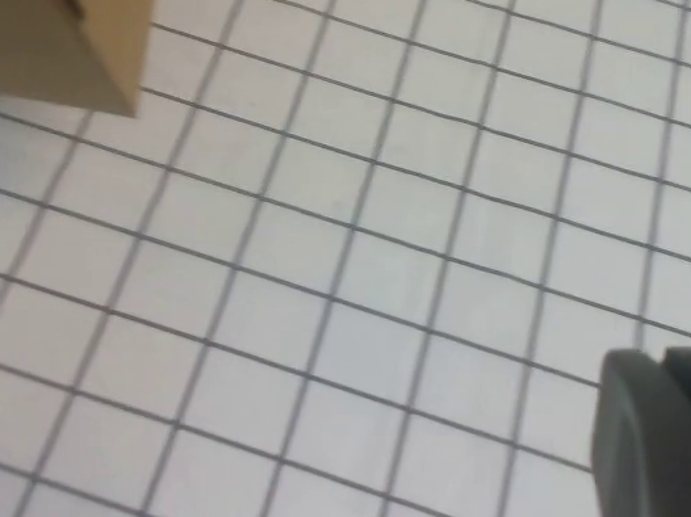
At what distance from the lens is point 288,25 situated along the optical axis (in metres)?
0.447

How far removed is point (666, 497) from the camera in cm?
7.6

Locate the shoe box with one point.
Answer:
(67, 11)

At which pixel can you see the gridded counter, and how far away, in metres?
(377, 234), 0.397 metres

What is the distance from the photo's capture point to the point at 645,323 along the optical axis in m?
0.382

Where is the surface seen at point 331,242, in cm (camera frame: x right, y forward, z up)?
(-0.7, 39.4, 0.8)

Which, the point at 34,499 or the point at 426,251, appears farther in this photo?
the point at 426,251

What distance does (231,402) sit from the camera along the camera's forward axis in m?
0.360

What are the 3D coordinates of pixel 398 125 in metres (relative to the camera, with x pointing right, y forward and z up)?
(0.028, 0.423, 0.071)

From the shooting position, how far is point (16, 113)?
419 millimetres

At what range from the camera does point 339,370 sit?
367 mm

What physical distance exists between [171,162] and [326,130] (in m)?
0.082

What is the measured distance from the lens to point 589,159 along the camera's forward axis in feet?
1.375

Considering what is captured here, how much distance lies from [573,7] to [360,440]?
28.0 cm

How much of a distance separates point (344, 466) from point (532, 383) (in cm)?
9.5

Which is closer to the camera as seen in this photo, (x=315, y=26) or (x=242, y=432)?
(x=242, y=432)

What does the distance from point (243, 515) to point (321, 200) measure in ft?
0.512

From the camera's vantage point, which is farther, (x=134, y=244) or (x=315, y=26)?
(x=315, y=26)

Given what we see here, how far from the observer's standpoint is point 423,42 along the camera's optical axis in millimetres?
446
